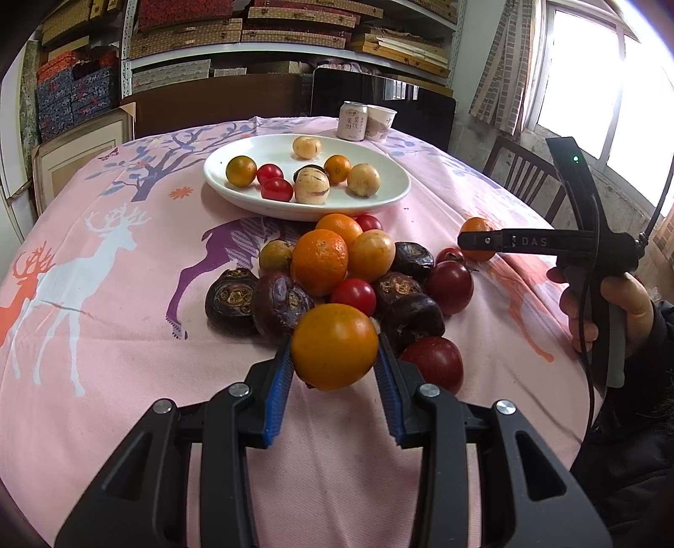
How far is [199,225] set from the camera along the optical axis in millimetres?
231

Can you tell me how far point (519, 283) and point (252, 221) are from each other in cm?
28.6

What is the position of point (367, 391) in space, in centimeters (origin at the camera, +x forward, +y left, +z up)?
(13.6, -1.9, -6.5)

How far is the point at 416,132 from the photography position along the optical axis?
134.4 centimetres

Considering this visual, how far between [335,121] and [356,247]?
65.1 cm

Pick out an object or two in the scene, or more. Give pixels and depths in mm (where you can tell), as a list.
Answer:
- pink deer-print cloth [105,261]
- white oval plate [244,197]: 209 mm
- drink can [351,120]: 499 mm
- paper cup [381,122]: 518 mm

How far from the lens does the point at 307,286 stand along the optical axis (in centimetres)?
16.9

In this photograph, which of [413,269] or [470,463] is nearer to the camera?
[470,463]

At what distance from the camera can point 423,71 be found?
1182 millimetres

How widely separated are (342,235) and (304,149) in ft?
0.747

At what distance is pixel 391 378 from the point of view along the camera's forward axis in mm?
84

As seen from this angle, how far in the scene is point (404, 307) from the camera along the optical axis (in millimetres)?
142

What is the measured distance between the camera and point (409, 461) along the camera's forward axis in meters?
0.106

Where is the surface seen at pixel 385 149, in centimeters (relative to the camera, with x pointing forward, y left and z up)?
(50.6, -11.3, 27.8)

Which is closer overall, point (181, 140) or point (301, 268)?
point (301, 268)

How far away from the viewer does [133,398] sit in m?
0.103

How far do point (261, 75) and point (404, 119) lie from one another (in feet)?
2.716
